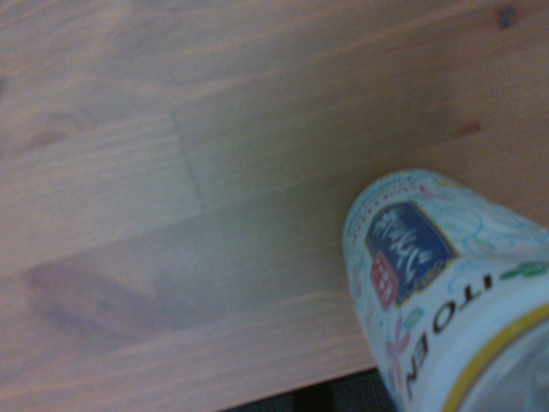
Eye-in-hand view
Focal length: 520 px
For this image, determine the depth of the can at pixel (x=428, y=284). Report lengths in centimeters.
about 13.0 centimeters
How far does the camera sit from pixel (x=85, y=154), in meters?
about 0.218 meters
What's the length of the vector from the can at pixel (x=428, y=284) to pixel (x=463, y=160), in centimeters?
about 10.3 centimeters
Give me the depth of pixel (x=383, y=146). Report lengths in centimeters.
about 21.6 centimeters
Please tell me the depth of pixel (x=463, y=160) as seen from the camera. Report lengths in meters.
about 0.217 meters
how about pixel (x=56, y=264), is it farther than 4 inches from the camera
yes
